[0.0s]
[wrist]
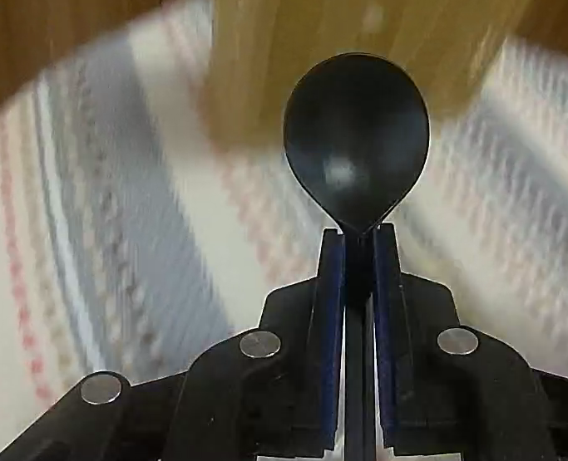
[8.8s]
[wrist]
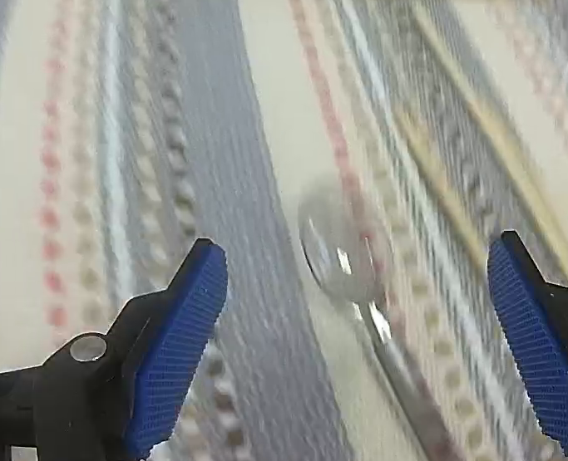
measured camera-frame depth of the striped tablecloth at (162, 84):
21.0 cm
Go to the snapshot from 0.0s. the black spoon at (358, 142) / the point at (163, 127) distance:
20.0 cm
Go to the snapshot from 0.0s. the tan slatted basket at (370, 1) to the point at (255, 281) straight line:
14.5 cm
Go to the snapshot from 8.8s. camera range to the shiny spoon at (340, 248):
19.2 cm
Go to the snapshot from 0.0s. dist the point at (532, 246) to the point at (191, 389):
26.2 cm
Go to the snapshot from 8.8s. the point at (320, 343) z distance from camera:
17.7 cm
